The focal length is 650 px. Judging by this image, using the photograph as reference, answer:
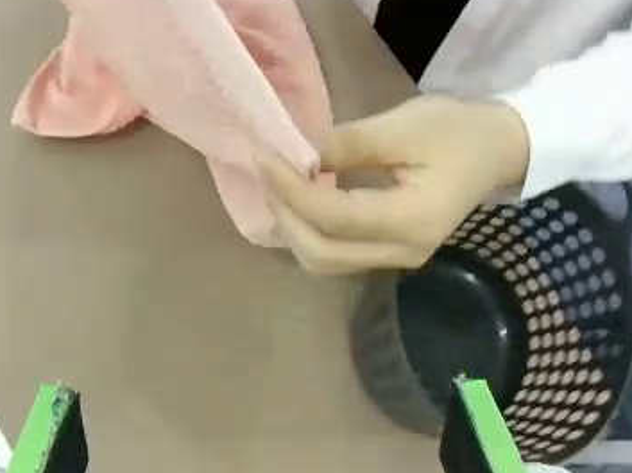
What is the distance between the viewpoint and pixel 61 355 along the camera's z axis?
1.959 feet

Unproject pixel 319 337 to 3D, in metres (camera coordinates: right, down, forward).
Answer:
(0.005, 0.104, 0.664)

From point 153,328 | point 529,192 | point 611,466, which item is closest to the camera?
point 529,192

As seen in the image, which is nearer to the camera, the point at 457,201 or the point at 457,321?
the point at 457,201

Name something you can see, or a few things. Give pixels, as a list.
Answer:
- towel (154, 24)

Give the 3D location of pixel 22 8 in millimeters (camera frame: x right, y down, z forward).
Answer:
(-344, -274, 682)

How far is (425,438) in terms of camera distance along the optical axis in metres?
0.66

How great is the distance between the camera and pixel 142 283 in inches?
25.00

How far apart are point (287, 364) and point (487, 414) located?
52.6 centimetres

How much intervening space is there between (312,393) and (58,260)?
292 millimetres

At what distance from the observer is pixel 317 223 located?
1.067 ft

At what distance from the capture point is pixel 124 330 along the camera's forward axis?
0.62m

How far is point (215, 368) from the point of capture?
2.071 feet

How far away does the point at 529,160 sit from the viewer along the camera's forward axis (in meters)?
0.37

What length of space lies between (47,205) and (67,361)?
164mm

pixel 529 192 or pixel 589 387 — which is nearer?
pixel 529 192

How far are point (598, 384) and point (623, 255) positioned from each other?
119 millimetres

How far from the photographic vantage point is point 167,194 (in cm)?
66.5
